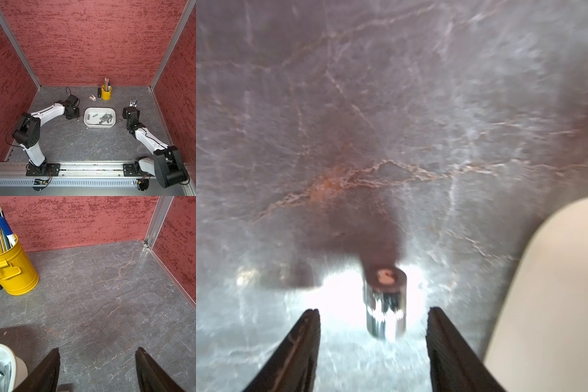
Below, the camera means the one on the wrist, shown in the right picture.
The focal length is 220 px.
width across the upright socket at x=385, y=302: 1.9 cm
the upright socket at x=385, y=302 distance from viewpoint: 9.6 cm
